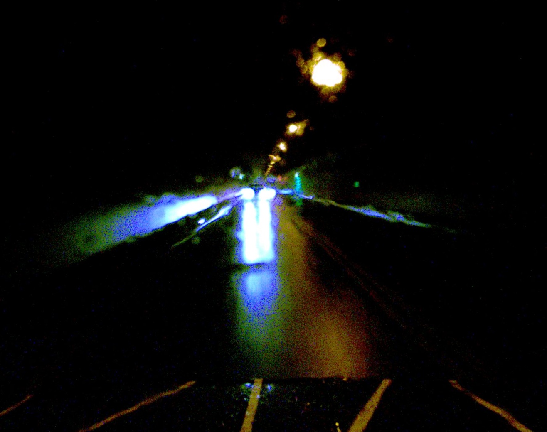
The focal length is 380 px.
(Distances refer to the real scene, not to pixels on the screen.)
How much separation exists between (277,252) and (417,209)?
9533 millimetres

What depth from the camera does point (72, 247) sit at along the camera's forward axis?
691 cm

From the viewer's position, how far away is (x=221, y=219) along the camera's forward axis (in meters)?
18.3

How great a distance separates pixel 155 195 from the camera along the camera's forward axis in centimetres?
1267

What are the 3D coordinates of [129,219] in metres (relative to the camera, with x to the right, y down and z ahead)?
(-3.84, 0.11, 9.97)

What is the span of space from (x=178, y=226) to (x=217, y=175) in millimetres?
17833

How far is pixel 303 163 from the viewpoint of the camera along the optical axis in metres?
56.2

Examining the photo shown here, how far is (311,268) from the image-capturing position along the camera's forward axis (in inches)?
296

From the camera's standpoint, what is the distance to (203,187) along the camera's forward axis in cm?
2357

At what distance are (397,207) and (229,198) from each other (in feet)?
76.8

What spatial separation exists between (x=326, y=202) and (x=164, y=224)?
61.0 feet

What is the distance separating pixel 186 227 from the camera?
13.9 m

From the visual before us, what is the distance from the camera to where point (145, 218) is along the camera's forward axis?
11.2 metres

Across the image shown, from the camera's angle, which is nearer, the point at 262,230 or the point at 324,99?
the point at 262,230

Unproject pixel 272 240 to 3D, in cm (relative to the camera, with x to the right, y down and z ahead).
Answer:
(-3, 72, 1112)

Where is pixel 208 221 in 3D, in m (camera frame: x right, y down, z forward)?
(-2.82, 0.23, 16.32)

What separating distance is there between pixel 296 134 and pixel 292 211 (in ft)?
21.1

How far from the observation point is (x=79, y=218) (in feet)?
23.9

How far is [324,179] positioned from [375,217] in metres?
24.1
